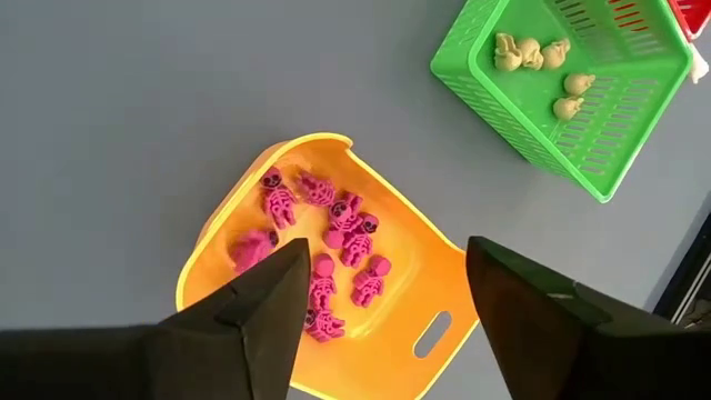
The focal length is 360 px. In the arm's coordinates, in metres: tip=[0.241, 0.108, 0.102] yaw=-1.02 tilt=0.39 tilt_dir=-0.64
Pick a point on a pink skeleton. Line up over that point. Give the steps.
Pink skeleton: at (280, 200)
Going straight down, the gripper lands at: (311, 199)
Gap right in the image ≈ -0.017 m
Gap up in the image ≈ 0.001 m
Image right, in the arm's axes = (cos(yaw), sin(yaw)) = (cos(-1.02), sin(-1.02)) = (0.523, -0.852)
Image up, in the arm's axes = (-sin(yaw), cos(yaw)) = (0.852, 0.523)
Move = gap right × image right + gap up × image up = -0.017 × (0.523, -0.852) + 0.001 × (0.852, 0.523) = (-0.008, 0.015) m
New position = tip + move = (0.241, 0.108) + (-0.008, 0.015) = (0.233, 0.123) m
Length of the move = √((-0.008)² + 0.015²) = 0.017 m
Already lined up (within 0.02 m)? 0.017 < 0.02, so yes
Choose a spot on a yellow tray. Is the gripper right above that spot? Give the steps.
Yellow tray: at (361, 367)
Going straight down, the gripper lands at: (311, 199)
Gap right in the image ≈ 0.025 m
Gap up in the image ≈ -0.102 m
Image right, in the arm's axes = (cos(yaw), sin(yaw)) = (cos(-1.02), sin(-1.02)) = (0.523, -0.852)
Image up, in the arm's axes = (-sin(yaw), cos(yaw)) = (0.852, 0.523)
Move = gap right × image right + gap up × image up = 0.025 × (0.523, -0.852) + (-0.102) × (0.852, 0.523) = (-0.074, -0.075) m
New position = tip + move = (0.241, 0.108) + (-0.074, -0.075) = (0.167, 0.033) m
Length of the move = √((-0.074)² + (-0.075)²) = 0.105 m
Lined up (within 0.02 m)? 0.105 ≥ 0.02, so no
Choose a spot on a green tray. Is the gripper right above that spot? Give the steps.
Green tray: at (630, 46)
Going straight down, the gripper lands at: (311, 199)
Gap right in the image ≈ 0.219 m
Gap up in the image ≈ 0.093 m
Image right, in the arm's axes = (cos(yaw), sin(yaw)) = (cos(-1.02), sin(-1.02)) = (0.523, -0.852)
Image up, in the arm's axes = (-sin(yaw), cos(yaw)) = (0.852, 0.523)
Move = gap right × image right + gap up × image up = 0.219 × (0.523, -0.852) + 0.093 × (0.852, 0.523) = (0.194, -0.138) m
New position = tip + move = (0.241, 0.108) + (0.194, -0.138) = (0.435, -0.030) m
Length of the move = √(0.194² + (-0.138)²) = 0.238 m
Lined up (within 0.02 m)? 0.238 ≥ 0.02, so no
